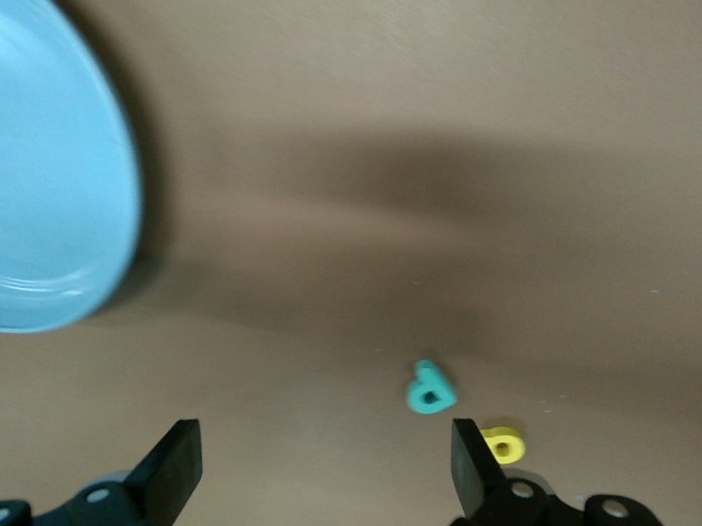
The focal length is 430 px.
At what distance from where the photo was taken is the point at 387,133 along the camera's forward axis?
19.9 cm

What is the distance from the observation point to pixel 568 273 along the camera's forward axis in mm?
216

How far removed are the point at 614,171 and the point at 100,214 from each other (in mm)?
253

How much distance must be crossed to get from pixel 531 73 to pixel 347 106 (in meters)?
0.082

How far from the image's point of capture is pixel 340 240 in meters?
0.223

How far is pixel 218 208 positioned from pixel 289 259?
4.5 cm

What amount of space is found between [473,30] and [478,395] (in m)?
0.192

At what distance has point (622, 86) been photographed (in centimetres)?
18.0

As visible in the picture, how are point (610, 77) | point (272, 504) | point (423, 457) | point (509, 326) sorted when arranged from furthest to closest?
point (272, 504) > point (423, 457) > point (509, 326) > point (610, 77)

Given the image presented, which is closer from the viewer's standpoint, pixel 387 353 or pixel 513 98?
pixel 513 98

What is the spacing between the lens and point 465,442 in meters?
0.131

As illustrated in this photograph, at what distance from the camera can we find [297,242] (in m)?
0.226

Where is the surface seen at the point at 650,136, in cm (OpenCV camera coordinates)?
(13.1, -5.8, 18.7)

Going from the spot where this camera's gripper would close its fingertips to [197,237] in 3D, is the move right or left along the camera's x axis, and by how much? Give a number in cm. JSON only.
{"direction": "left", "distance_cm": 7.4}

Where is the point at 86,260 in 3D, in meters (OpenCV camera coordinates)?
(-0.147, -0.004, 0.231)

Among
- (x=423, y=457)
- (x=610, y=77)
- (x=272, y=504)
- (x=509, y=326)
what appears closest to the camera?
(x=610, y=77)

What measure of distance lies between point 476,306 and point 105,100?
20.1cm

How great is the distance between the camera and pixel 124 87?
20.2 cm

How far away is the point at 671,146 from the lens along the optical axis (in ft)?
0.614

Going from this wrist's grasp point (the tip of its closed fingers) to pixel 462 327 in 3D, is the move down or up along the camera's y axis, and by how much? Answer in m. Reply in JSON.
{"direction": "up", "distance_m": 0.029}

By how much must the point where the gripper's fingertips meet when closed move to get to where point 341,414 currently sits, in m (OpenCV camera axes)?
(0.002, 0.031, 0.105)

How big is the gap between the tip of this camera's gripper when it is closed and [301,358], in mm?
94

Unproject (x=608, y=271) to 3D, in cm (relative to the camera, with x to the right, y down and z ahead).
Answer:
(12.8, 0.2, 21.3)

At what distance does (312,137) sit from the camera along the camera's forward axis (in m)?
0.203

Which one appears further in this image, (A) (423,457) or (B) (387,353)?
(A) (423,457)

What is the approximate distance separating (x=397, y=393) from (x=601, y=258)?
13.5 cm

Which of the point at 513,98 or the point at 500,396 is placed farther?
the point at 500,396
